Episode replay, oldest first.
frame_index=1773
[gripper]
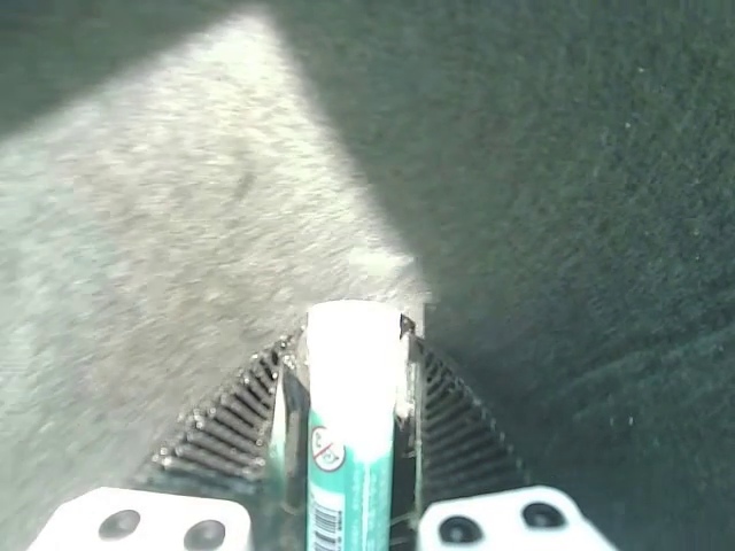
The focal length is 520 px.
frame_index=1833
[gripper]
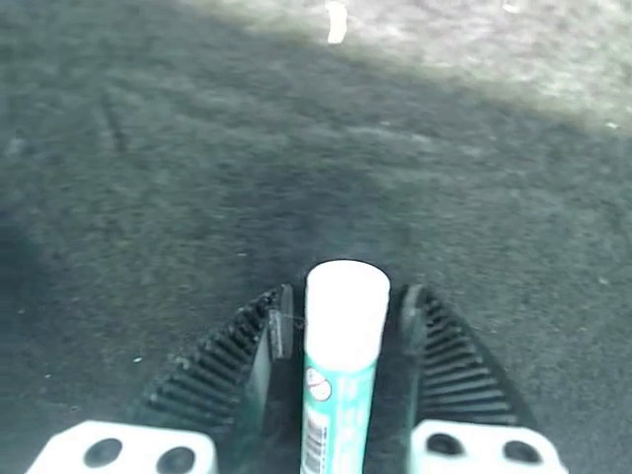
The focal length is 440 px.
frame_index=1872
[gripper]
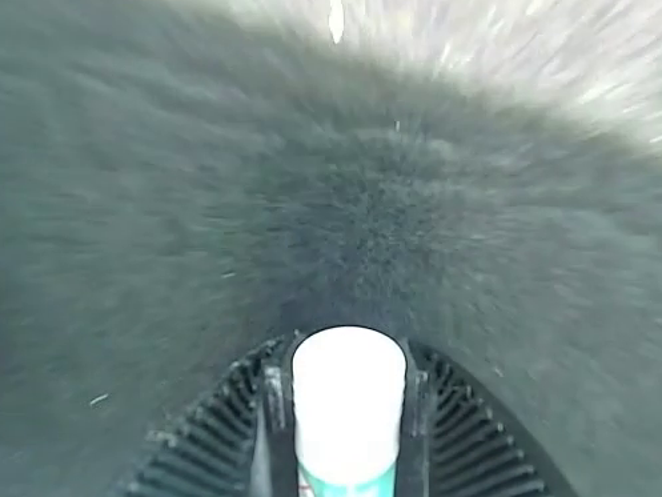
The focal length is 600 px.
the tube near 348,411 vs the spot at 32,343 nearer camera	The tube near 348,411.
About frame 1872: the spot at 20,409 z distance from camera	171 millimetres.
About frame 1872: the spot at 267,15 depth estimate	117 millimetres.
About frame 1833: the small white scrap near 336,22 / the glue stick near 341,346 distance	76 millimetres.
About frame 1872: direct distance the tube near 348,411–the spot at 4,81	95 millimetres.
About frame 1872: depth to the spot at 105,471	180 millimetres.
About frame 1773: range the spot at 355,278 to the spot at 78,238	75 millimetres.
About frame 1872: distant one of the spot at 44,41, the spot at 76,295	The spot at 76,295.
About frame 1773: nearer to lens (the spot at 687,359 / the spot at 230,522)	The spot at 230,522.
